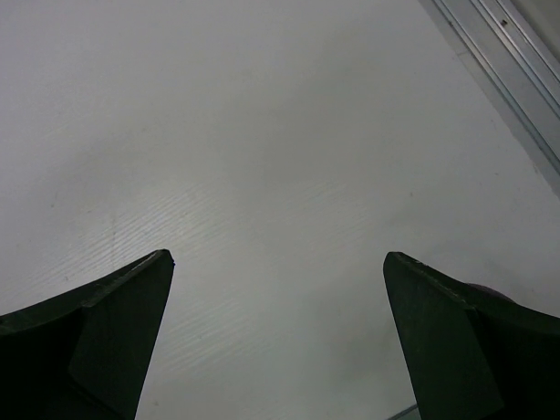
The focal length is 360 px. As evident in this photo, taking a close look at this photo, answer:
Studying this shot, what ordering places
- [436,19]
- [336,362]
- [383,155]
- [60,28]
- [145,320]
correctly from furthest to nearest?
[60,28]
[436,19]
[383,155]
[336,362]
[145,320]

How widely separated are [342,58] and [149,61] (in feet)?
0.593

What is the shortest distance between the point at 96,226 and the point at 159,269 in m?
0.212

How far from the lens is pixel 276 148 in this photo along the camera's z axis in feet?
1.027

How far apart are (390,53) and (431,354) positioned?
0.942ft

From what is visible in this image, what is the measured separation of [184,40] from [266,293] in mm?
246

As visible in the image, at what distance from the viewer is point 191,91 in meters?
0.328

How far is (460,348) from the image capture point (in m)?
0.087

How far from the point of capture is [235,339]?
0.952 ft

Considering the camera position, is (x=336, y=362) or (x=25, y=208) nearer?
(x=336, y=362)

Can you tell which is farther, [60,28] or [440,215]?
[60,28]

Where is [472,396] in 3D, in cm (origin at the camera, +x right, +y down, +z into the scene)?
(4.4, 4.2, 8.1)

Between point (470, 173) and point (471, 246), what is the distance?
0.060 meters

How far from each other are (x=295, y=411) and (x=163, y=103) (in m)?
0.285

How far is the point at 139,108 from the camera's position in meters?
0.329

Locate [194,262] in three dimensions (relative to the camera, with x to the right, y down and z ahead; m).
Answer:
(-0.072, 0.044, 0.303)

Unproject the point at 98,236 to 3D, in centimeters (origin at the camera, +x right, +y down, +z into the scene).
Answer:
(-16.0, 2.4, 31.3)

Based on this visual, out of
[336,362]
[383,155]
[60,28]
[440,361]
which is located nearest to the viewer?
[440,361]

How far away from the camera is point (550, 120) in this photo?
0.309 m

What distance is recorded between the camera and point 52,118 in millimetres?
335

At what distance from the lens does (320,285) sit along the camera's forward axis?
29.2cm

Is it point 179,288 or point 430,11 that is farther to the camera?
point 430,11

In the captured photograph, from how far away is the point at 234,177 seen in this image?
0.312 m
